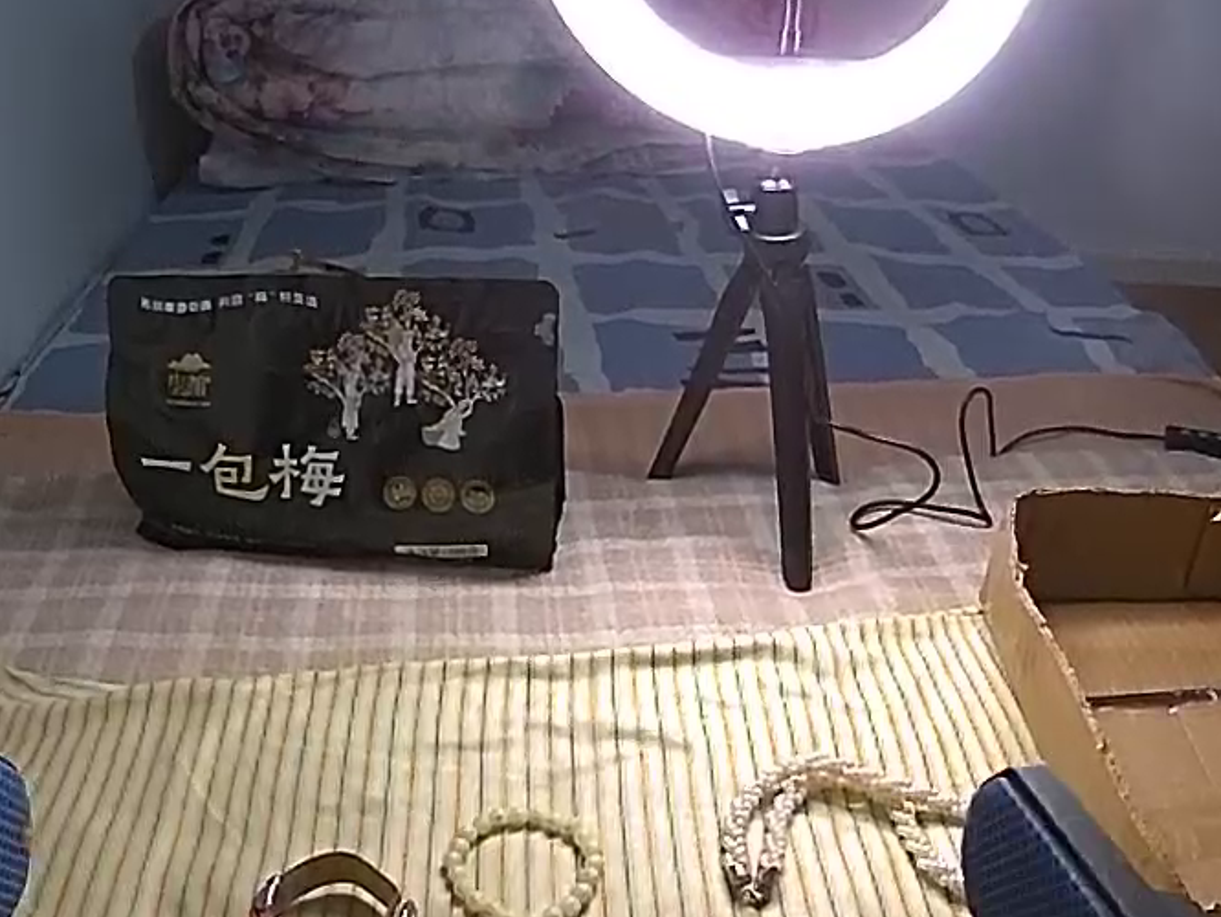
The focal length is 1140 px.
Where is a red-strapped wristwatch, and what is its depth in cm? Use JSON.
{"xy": [321, 877], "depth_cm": 38.9}
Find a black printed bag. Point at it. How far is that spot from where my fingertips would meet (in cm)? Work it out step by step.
Where the fingertips would meet: pixel (480, 737), depth: about 13.1 cm
Black printed bag: pixel (332, 415), depth: about 56.8 cm
Ahead = object depth - fingertip depth = 56.8 - 13.1 = 43.7 cm
Right of the fingertips: about -7.5 cm
Down from the fingertips: about -4.8 cm
Total distance = sqrt(ahead^2 + right^2 + down^2) = sqrt(43.7^2 + (-7.5)^2 + (-4.8)^2) = 44.6 cm
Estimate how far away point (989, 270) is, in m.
1.036
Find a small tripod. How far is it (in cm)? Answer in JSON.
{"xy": [770, 281], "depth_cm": 55.4}
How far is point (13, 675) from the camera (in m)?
0.495
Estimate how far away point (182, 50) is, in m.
1.185
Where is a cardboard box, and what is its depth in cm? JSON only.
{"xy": [1188, 662], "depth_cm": 46.8}
